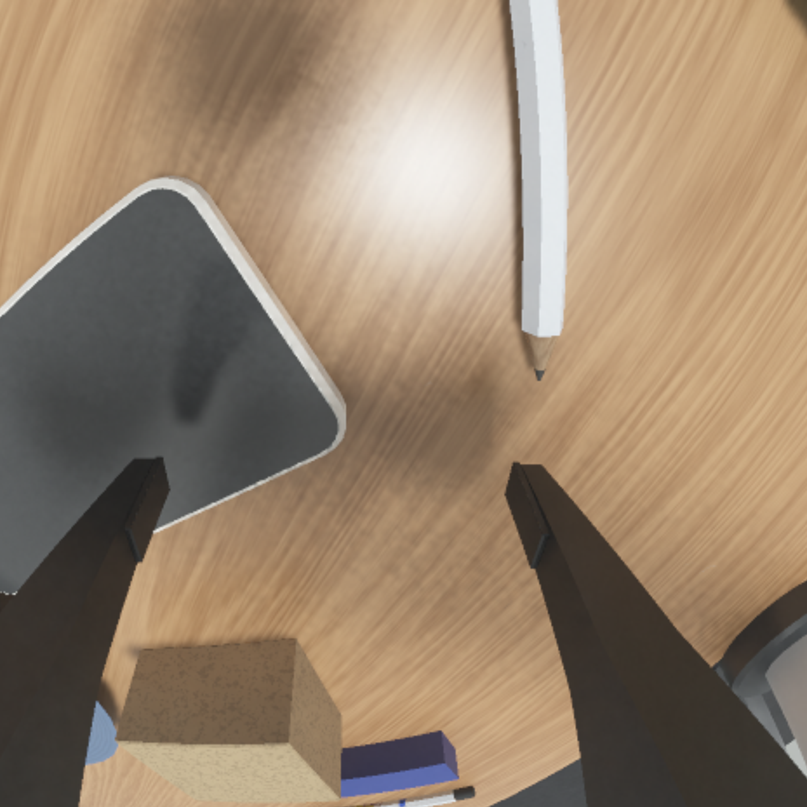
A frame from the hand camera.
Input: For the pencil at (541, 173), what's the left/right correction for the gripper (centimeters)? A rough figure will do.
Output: 4 centimeters right
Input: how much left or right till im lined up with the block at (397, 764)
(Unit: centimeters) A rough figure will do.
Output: 3 centimeters right
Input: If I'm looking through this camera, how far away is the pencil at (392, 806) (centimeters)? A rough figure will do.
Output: 29 centimeters
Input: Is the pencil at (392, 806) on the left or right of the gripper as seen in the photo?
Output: right
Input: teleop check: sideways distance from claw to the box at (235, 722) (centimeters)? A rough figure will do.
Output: 4 centimeters left
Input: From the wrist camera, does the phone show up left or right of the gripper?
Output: left
